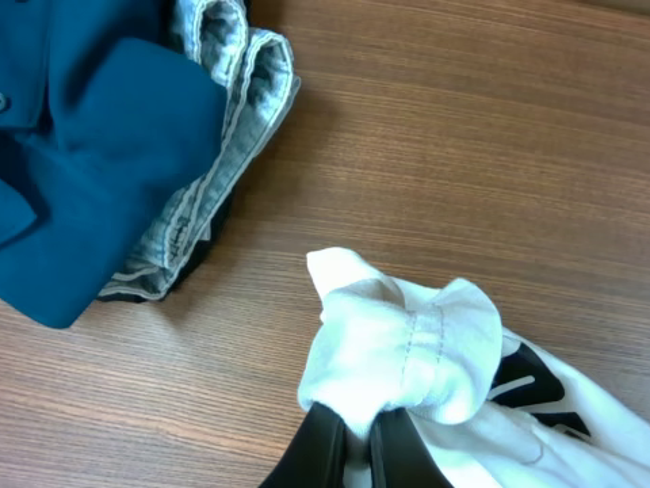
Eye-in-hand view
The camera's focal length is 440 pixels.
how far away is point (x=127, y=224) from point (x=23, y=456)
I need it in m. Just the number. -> 0.191
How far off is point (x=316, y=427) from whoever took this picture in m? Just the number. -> 0.071
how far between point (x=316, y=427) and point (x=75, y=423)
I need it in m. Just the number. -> 0.293
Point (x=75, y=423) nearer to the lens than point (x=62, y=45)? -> no
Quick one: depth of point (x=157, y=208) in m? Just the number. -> 0.231
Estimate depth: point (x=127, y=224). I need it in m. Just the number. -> 0.222
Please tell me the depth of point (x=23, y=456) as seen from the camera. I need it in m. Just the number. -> 0.297
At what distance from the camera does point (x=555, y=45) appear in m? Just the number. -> 0.332
